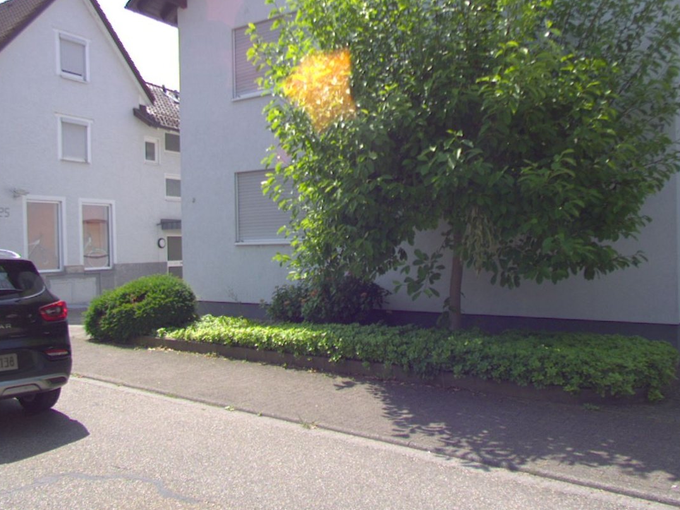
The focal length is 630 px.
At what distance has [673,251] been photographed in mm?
8127

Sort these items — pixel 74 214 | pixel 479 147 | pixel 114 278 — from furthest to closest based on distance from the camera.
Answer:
pixel 114 278 > pixel 74 214 > pixel 479 147

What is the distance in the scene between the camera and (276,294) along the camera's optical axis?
10393 millimetres

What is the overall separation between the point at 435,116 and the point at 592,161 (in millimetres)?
1580

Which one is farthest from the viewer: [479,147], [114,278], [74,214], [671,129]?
[114,278]

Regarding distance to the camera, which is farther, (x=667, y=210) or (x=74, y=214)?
(x=74, y=214)

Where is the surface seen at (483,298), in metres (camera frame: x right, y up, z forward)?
(2.14, -0.63, 9.48)

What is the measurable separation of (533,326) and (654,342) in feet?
4.23

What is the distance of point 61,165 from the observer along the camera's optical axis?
62.6 ft

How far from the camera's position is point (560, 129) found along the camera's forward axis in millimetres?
5976

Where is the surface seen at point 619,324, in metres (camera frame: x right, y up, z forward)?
(3.69, -0.89, 8.49)

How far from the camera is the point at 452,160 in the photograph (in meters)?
5.91

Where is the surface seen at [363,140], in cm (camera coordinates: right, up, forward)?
(23, 112, 637)

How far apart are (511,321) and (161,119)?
16573mm

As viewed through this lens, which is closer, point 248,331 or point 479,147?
point 479,147

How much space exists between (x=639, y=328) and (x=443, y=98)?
4274 mm

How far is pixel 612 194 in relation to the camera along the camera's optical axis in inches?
260

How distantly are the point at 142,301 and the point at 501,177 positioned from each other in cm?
691

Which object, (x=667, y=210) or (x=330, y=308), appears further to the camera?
(x=330, y=308)

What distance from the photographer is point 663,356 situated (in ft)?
19.7

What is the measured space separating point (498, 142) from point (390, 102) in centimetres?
116

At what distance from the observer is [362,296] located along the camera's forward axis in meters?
9.29

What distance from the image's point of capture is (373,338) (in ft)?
24.0
